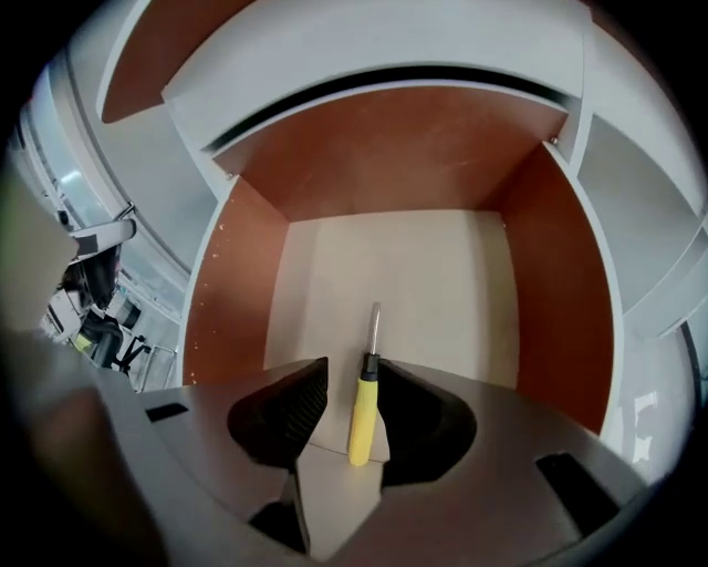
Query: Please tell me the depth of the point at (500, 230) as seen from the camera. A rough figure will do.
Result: 6 inches
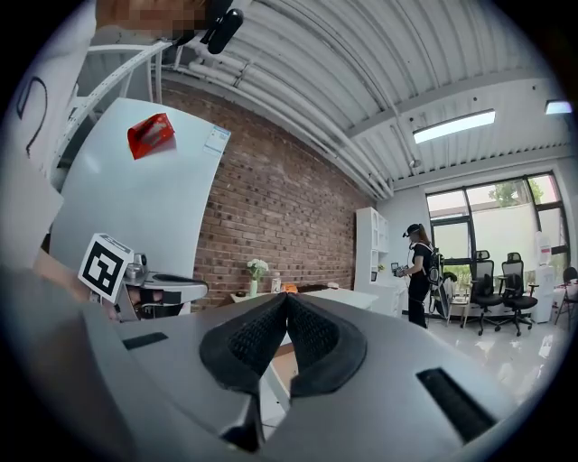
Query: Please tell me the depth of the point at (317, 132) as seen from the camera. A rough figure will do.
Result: 56 inches
